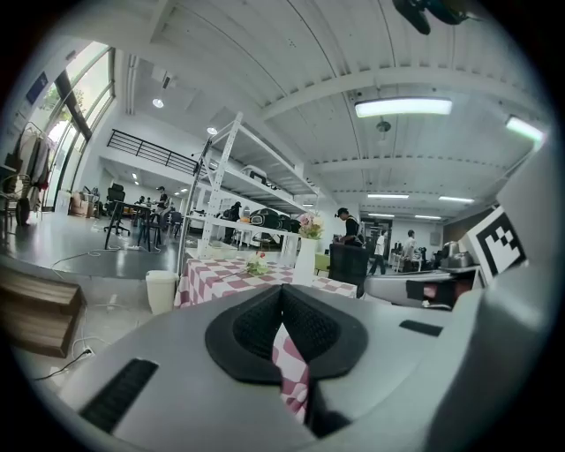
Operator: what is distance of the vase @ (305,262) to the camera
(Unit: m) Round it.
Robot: Maybe 0.6 metres.
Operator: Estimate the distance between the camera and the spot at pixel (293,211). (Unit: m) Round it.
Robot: It's roughly 2.5 metres from the lens.
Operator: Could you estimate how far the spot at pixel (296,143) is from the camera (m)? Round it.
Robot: Around 2.6 metres.
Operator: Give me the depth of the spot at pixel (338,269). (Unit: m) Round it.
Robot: Approximately 1.5 metres.
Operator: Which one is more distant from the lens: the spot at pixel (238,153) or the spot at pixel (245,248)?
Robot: The spot at pixel (245,248) is further away.
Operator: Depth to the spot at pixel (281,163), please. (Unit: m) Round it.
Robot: The spot at pixel (281,163) sits about 1.6 metres away.
